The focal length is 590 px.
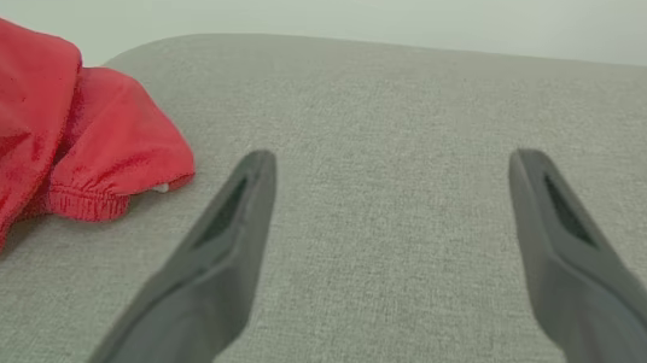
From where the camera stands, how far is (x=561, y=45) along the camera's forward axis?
0.601 meters

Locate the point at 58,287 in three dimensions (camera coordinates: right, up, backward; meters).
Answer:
(-0.112, -0.044, -0.268)

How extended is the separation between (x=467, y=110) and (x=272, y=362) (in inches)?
8.12

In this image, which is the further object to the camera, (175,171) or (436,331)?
(175,171)

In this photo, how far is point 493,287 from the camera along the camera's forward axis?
0.249m

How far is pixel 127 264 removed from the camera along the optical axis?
274 mm

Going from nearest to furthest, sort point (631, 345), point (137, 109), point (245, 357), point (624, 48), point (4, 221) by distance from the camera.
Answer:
point (631, 345) < point (245, 357) < point (4, 221) < point (137, 109) < point (624, 48)

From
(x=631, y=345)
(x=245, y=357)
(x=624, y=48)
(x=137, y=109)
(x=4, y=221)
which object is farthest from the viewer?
(x=624, y=48)

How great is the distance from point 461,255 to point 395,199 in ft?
0.153

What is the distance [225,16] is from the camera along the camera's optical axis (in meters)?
0.666

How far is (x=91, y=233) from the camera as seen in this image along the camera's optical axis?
292 millimetres

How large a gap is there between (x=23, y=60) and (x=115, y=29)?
0.431 meters

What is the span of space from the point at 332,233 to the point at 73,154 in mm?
127

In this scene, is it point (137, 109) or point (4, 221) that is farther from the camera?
point (137, 109)

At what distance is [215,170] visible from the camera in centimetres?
32.4

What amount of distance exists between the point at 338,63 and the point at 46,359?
28.0 cm

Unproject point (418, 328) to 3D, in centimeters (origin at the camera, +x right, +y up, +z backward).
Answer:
(3.7, -5.8, -23.8)

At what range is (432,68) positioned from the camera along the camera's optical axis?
1.410 ft

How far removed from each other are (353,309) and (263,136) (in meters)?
0.136

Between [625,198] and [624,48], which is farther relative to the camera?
[624,48]

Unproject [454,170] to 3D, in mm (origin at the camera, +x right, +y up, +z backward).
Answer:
(70, 6, -311)

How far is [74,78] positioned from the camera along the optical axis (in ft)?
1.027

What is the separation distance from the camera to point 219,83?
415 millimetres
